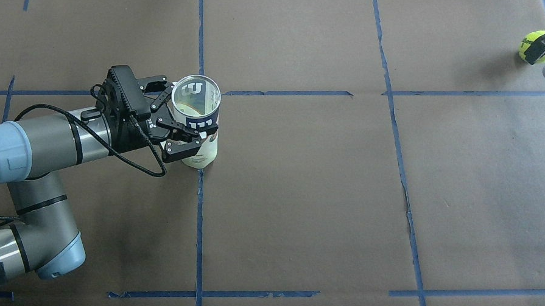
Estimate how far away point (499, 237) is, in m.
0.796
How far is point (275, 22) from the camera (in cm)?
96.6
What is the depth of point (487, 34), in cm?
95.0
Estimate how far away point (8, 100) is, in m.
0.890
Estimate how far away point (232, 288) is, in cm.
76.1
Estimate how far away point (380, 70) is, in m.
0.924
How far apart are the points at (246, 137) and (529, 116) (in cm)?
59.6
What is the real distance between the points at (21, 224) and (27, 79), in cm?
39.5
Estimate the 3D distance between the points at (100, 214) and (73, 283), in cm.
12.9
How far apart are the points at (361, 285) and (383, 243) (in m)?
0.089
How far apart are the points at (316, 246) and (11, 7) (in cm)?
84.2
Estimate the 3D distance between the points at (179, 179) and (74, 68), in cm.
34.1
